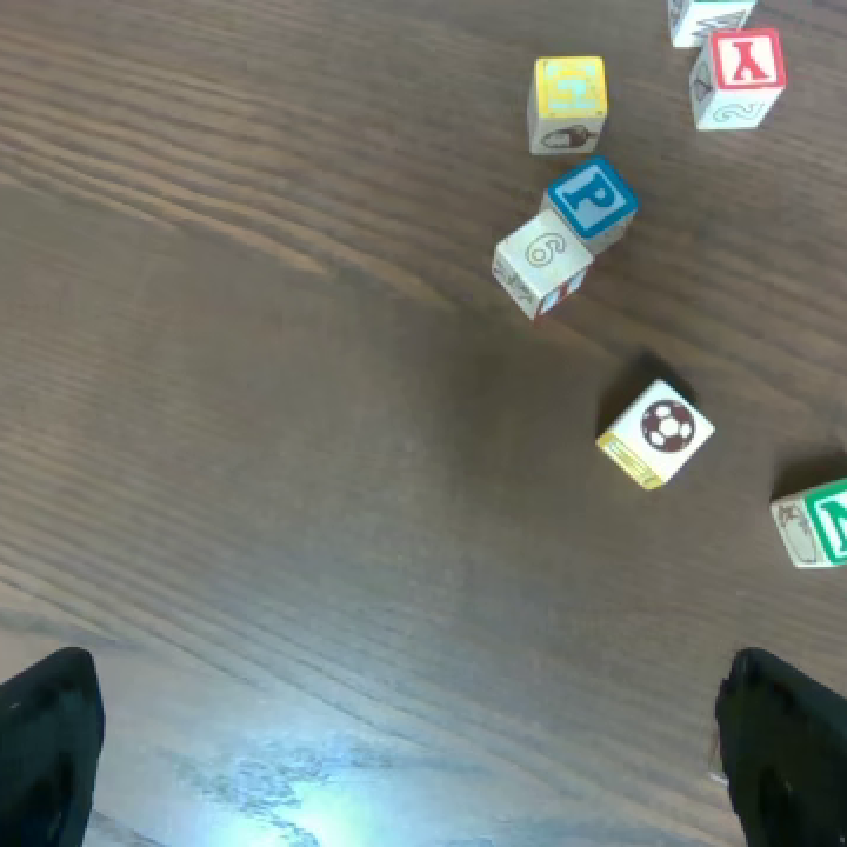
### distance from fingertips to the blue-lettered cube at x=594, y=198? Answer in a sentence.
The distance from the fingertips to the blue-lettered cube at x=594, y=198 is 0.276 m.

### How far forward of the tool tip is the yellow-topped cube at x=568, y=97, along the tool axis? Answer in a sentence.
Looking down the gripper's axis, the fingertips are behind the yellow-topped cube at x=568, y=97 by 0.294 m.

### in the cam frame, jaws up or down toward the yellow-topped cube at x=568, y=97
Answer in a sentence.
For the fingers to point right at the yellow-topped cube at x=568, y=97, the wrist-cam view says move up.

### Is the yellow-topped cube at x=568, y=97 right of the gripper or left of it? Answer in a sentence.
With the gripper as reference, the yellow-topped cube at x=568, y=97 sits to the right.

